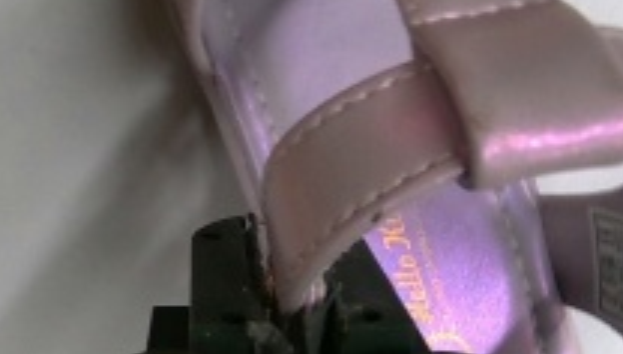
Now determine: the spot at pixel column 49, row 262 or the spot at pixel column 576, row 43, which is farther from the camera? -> the spot at pixel column 49, row 262
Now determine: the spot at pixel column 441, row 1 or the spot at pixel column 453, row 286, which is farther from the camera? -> the spot at pixel column 453, row 286
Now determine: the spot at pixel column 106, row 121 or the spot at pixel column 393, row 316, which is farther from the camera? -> the spot at pixel column 106, row 121
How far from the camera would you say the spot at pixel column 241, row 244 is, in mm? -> approximately 107 mm
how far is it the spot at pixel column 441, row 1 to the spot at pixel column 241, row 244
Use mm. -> approximately 49 mm
